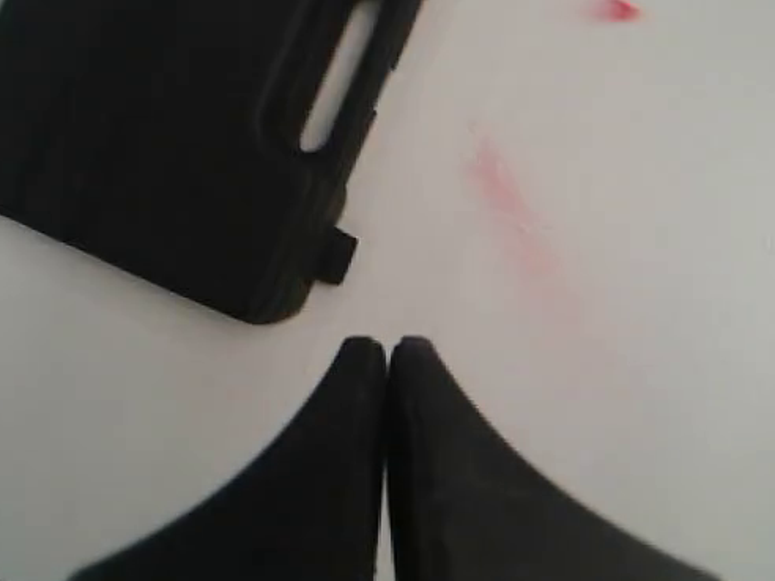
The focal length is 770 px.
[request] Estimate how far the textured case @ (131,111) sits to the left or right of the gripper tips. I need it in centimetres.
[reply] My estimate is 12.3 cm to the left.
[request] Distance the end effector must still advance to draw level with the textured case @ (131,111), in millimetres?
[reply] Roughly 291 mm.
